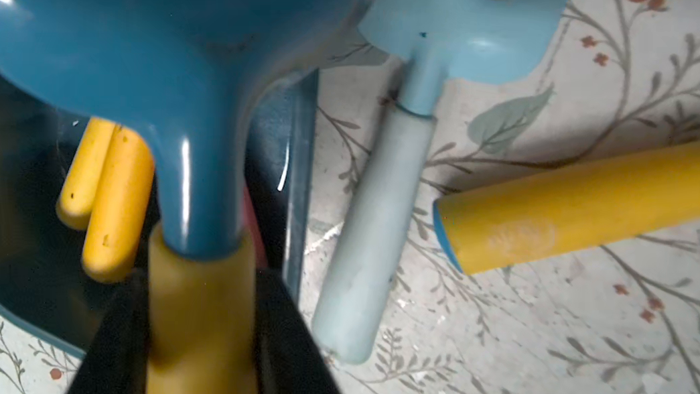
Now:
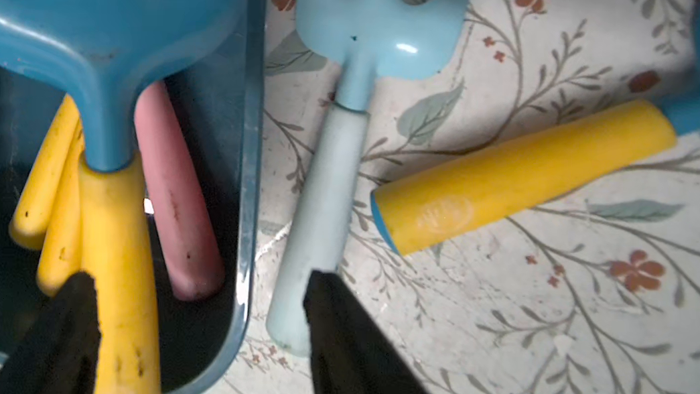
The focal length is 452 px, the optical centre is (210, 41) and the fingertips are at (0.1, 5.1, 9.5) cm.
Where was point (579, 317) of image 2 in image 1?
[676, 357]
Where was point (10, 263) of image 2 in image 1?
[59, 240]
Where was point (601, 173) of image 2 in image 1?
out of view
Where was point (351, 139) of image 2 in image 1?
[414, 145]
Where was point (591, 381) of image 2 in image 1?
out of view
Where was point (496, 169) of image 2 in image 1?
[590, 192]
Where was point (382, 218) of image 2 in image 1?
[445, 233]
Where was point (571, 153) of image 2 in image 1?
[688, 180]
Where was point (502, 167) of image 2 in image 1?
[598, 190]
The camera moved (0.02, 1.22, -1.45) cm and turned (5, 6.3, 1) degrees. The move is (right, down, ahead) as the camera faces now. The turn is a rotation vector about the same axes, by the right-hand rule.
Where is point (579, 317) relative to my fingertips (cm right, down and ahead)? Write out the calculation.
Match in image 1: (676, 357)
Lens distortion: small
Without the rotation = (676, 357) rotated by (-5, -6.3, -1) degrees = (613, 375)
Disparity in y = 375 - 317 = 58 px
Pixels from centre = 375 - 41 = 334 px
Depth = (focal length * move down - pixels from centre * move ahead) / disparity = (452 * 1.22 - 334 * (-1.45)) / 58 = (551.44 - (-484.3)) / 58 = 1035.74 / 58 = 17.9 cm
Right of the camera ≈ 14.7 cm
Down from the camera ≈ 10.2 cm
From the fingertips = (right, down, depth) - fingertips = (14.7, 10.2, 17.9) - (0.1, 5.1, 9.5) = (14.6, 5.1, 8.4) cm
Between the fingers? no
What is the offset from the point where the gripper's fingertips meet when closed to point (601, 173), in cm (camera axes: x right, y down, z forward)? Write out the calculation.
Match in image 1: out of view, so can't triangulate
Depth ≈ 16.6 cm
Right of the camera ≈ 14.4 cm
Down from the camera ≈ 4.6 cm
From the fingertips = (right, down, depth) - fingertips = (14.4, 4.6, 16.6) - (0.1, 5.1, 9.5) = (14.3, -0.5, 7.1) cm
Between the fingers? no
